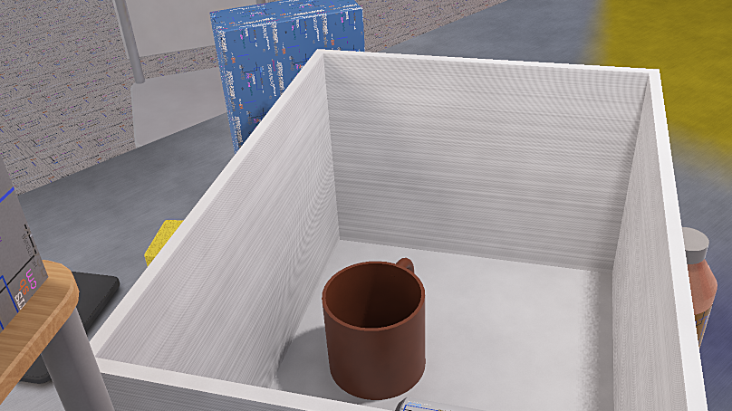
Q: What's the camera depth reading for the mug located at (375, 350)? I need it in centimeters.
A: 58.0 cm
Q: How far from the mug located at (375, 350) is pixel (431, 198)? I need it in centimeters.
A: 20.4 cm
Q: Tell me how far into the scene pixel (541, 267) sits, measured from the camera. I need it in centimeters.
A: 74.1 cm
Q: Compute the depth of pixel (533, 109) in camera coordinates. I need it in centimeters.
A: 64.9 cm
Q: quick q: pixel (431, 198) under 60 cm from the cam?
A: no
